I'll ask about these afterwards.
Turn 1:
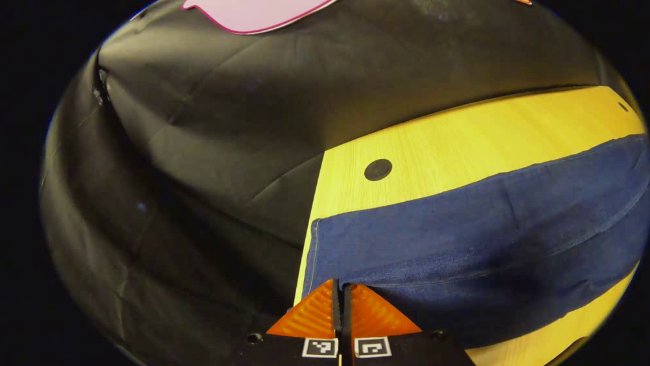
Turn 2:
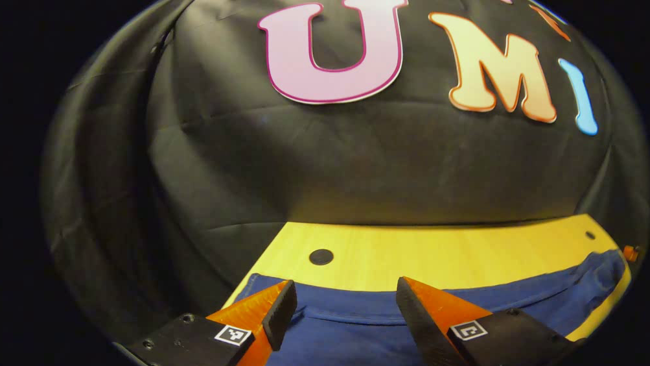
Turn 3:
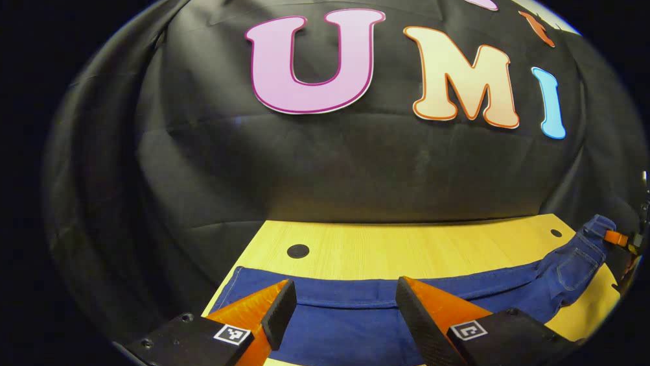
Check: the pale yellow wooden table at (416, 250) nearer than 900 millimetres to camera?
yes
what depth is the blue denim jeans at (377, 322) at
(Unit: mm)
240
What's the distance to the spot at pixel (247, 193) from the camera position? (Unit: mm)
522
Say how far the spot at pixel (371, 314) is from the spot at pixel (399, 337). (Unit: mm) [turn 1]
27
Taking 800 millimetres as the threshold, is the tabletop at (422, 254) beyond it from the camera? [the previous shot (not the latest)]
no
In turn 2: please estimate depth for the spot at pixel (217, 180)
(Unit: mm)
544
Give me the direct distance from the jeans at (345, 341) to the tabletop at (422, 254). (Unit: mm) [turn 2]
258
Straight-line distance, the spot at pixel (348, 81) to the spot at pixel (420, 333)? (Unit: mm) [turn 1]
263
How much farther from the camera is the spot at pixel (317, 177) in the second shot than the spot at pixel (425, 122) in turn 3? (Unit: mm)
100
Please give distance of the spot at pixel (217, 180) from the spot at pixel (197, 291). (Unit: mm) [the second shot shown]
445
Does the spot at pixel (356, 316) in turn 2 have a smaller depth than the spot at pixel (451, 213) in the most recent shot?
yes
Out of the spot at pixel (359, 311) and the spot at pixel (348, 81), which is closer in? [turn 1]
spot at pixel (359, 311)
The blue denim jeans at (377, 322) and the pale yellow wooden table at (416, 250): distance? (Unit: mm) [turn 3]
219
